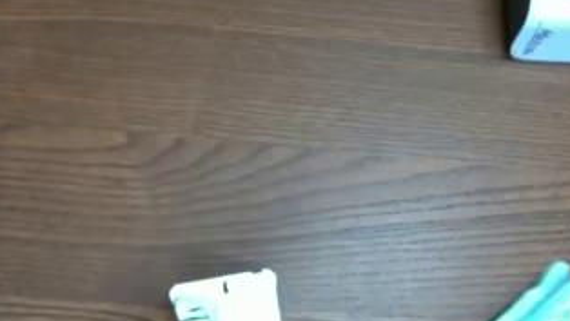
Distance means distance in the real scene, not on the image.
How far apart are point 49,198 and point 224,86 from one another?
0.490 ft

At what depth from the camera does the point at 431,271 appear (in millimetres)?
421

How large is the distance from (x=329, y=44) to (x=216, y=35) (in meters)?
0.088

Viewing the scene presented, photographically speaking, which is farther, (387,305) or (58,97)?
(58,97)

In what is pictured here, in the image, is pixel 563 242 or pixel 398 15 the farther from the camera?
pixel 398 15

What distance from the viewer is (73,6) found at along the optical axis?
0.474m

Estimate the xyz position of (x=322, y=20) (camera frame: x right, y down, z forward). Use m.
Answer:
(0.031, -0.111, 0.475)

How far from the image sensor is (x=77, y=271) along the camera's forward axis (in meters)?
0.418

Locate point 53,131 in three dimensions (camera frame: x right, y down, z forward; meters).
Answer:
(-0.168, -0.021, 0.447)

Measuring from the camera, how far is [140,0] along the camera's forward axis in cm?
47.7

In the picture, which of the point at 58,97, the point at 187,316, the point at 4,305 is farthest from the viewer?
the point at 58,97

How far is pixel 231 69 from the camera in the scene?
1.517ft

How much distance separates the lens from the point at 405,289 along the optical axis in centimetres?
41.7

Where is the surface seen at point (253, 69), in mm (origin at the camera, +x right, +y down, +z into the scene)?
(-23, -69, 463)

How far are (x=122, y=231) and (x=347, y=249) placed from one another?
161 mm

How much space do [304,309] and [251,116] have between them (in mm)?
148

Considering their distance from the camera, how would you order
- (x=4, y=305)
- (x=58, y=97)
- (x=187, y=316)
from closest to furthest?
(x=187, y=316), (x=4, y=305), (x=58, y=97)

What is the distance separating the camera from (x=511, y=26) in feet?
1.517

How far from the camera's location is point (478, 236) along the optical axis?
428 mm

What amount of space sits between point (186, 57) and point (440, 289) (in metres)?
0.259

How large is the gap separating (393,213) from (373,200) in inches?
0.69

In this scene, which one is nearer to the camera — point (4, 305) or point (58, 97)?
point (4, 305)

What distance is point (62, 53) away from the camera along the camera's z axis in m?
0.464
